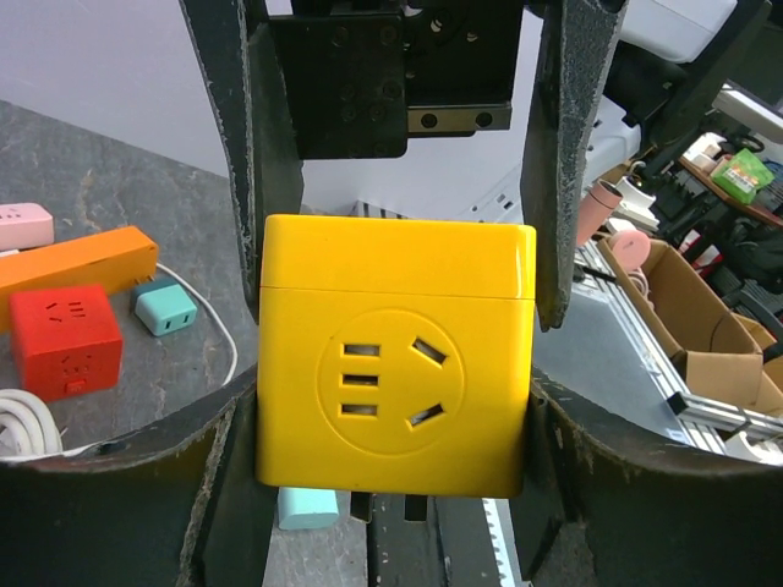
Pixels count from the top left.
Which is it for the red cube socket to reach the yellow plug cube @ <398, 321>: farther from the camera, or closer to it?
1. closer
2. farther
1.
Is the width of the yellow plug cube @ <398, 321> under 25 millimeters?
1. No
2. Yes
1.
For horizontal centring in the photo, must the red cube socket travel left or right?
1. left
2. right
2.
